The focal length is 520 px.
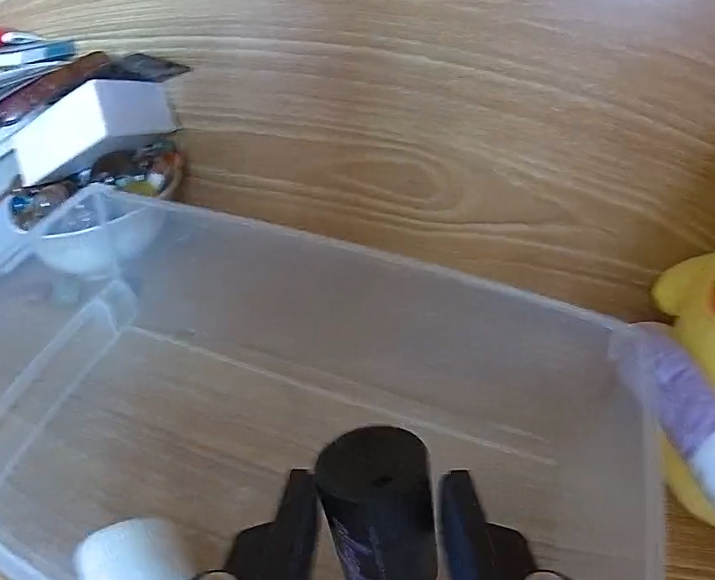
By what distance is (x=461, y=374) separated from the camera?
0.22 metres

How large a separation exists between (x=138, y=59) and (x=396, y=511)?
26.7cm

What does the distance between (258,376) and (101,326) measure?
0.294 feet

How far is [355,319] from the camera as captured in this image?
21.8 cm

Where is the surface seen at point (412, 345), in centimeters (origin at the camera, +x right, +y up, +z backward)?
(2.3, -2.3, -21.6)

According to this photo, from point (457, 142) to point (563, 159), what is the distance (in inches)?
2.24

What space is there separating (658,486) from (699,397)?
1.70 inches

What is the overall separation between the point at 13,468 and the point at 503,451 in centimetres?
22.6

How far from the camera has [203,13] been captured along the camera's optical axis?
261 millimetres

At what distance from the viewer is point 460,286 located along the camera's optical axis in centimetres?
19.3

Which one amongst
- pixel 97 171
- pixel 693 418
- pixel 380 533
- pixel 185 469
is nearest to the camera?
pixel 380 533

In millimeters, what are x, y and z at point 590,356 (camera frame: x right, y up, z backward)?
(92, -24, -189)

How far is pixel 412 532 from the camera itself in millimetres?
104

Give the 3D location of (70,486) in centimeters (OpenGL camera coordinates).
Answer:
(-12.4, -7.9, -18.5)

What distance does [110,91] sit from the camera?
0.794 ft

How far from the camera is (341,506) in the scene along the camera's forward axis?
10.3 centimetres

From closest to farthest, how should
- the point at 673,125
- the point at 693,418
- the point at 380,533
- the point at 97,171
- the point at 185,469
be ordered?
the point at 380,533 → the point at 693,418 → the point at 185,469 → the point at 673,125 → the point at 97,171

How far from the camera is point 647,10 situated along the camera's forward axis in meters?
0.19

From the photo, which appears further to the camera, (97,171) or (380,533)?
(97,171)

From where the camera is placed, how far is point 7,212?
0.889 feet

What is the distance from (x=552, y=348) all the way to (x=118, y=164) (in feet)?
0.82

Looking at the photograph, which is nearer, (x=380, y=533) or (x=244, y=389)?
(x=380, y=533)

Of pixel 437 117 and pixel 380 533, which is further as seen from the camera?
pixel 437 117
